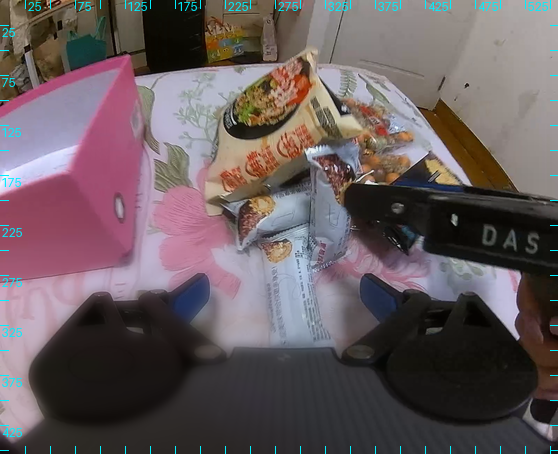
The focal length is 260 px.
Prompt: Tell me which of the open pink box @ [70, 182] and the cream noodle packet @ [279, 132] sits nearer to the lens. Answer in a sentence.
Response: The open pink box is nearer the lens.

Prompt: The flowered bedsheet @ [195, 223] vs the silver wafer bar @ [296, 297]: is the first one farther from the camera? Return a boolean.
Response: true

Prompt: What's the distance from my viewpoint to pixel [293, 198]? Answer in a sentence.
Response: It's about 212 millimeters away.

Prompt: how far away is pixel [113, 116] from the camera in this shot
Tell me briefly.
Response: Depth: 177 millimeters.

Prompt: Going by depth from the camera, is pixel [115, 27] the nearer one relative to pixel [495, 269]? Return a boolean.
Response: false

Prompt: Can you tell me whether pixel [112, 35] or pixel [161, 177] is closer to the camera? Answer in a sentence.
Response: Pixel [161, 177] sits closer.

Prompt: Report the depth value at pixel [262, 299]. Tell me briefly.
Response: Close to 190 millimeters.

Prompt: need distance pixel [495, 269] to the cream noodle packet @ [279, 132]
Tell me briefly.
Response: approx 289 millimeters

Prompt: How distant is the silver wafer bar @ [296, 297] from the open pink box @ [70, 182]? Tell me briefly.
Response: 168 millimeters or so.

